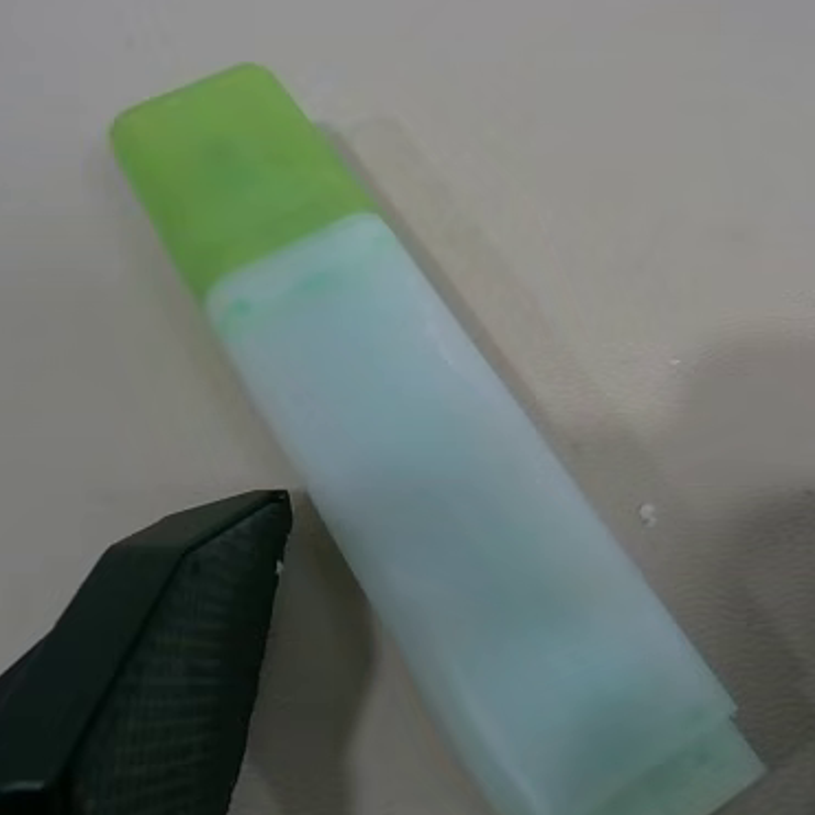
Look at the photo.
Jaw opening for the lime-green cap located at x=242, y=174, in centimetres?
2.4 cm

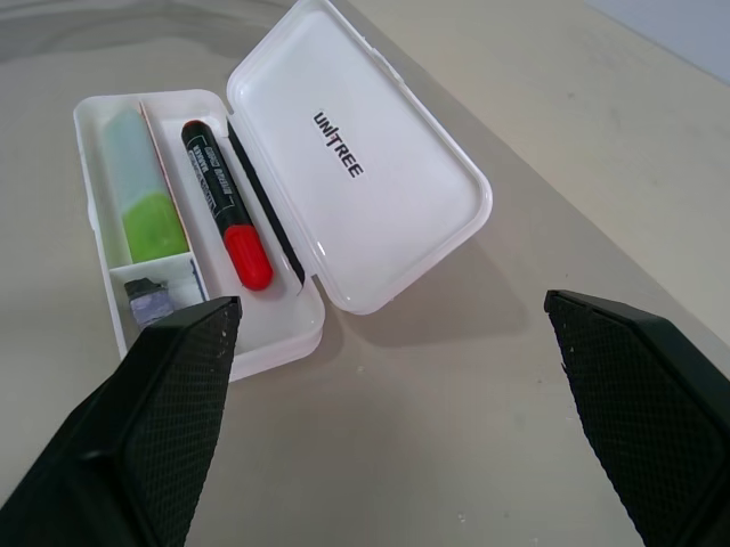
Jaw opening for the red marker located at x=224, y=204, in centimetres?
1.7 cm

